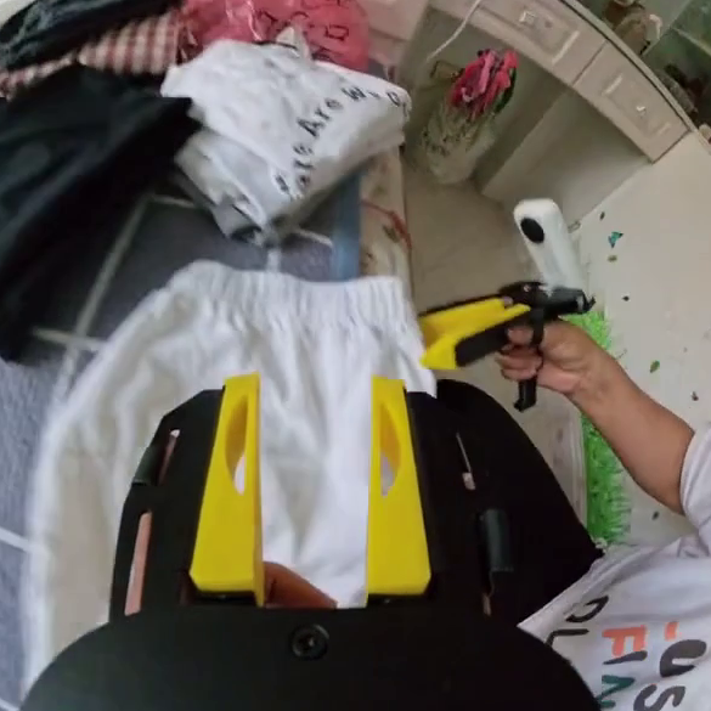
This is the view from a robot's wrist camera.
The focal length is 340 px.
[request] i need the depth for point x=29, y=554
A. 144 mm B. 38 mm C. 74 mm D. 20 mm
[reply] A. 144 mm
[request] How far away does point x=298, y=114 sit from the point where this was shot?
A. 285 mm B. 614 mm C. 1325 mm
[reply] A. 285 mm
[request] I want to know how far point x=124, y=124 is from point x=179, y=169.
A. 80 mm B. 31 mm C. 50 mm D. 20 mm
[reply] A. 80 mm
